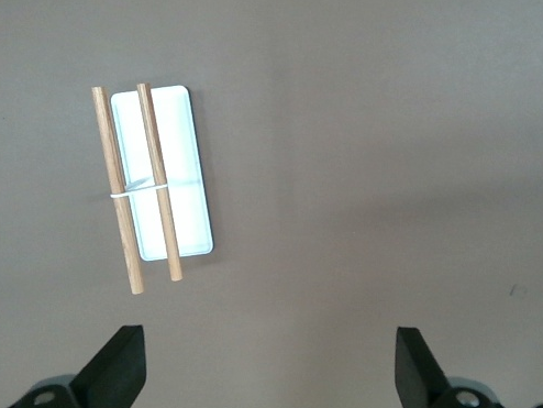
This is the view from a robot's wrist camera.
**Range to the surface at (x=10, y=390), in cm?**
About 68.7 centimeters

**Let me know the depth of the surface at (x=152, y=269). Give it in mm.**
About 645 millimeters

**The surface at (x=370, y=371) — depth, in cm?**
About 66.9 centimeters

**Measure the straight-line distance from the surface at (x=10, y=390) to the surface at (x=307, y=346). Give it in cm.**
About 46.4 centimeters

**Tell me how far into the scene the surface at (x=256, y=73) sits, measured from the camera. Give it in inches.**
About 23.1 inches

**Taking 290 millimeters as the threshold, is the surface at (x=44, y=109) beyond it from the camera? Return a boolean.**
True

